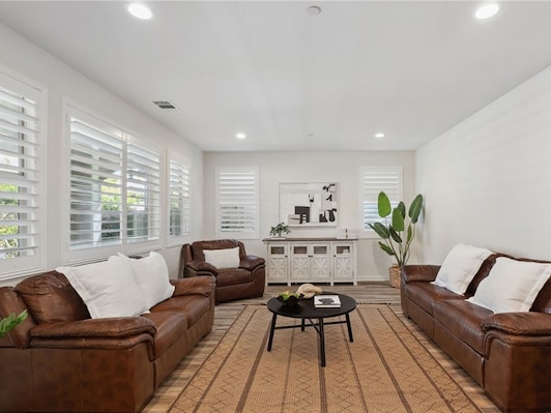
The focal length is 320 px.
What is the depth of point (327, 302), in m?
3.18
